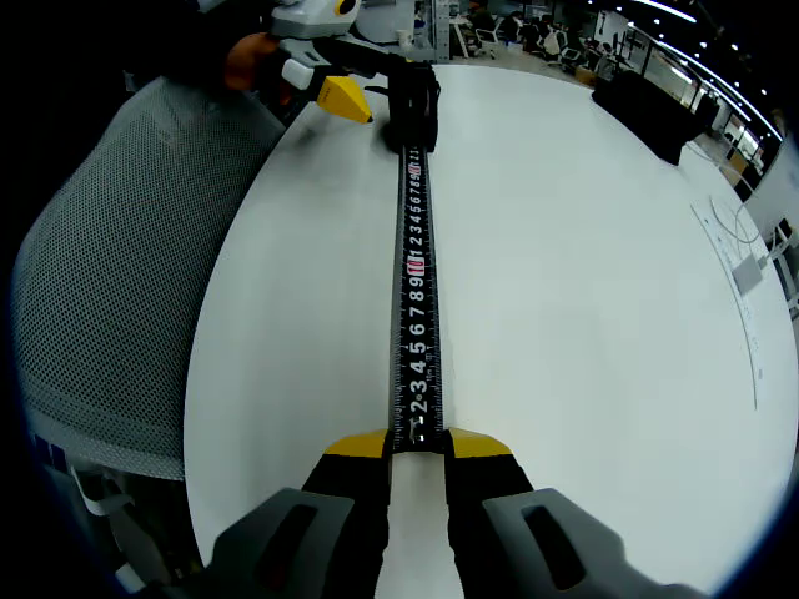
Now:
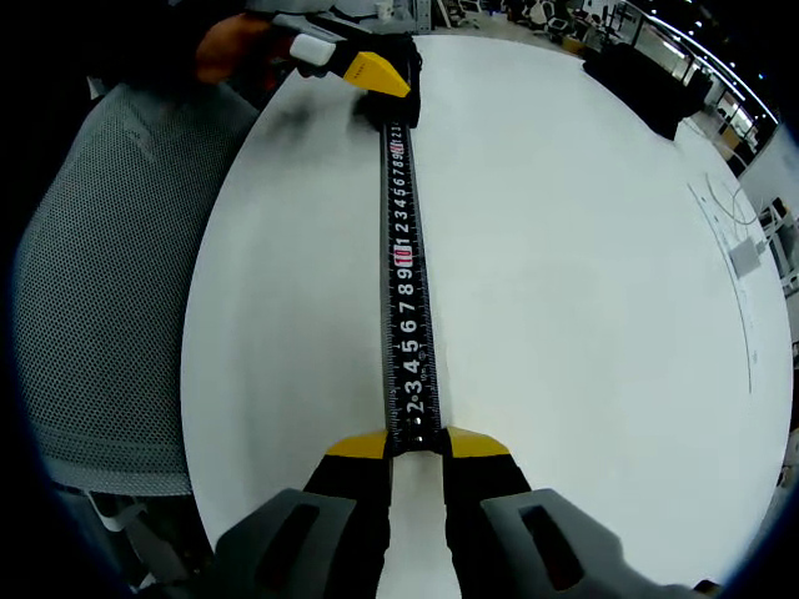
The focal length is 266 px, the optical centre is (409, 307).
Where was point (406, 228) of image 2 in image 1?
[420, 242]
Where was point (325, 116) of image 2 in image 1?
[348, 137]
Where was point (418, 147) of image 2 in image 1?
[434, 170]
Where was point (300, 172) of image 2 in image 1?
[322, 188]
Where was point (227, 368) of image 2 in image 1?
[238, 363]
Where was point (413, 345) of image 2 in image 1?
[421, 346]
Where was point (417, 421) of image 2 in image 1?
[420, 420]
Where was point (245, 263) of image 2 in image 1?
[264, 267]
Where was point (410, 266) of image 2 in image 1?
[421, 275]
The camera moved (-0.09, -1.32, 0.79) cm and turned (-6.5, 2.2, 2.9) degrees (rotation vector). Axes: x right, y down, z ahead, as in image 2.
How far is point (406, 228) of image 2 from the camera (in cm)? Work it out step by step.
Same point in image 1: (420, 242)
Lens distortion: small
Corrected for the turn = (420, 242) rotated by (6.5, -2.2, -2.9) degrees = (406, 209)
Disparity in y = 209 − 228 = -19 px
Pixels from centre = 209 − 307 = -98 px
Depth = (focal length × move down − pixels from centre × move ahead) ÷ disparity = (266 × (-1.32) − (-98) × 0.79) ÷ (-19) = (-351.12 − (-77.42)) ÷ (-19) = -273.7 ÷ (-19) = 14.4 cm
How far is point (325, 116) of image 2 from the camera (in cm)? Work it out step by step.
Same point in image 1: (348, 137)
Lens distortion: too large to triangulate
Estimated depth ≈ 21.6 cm
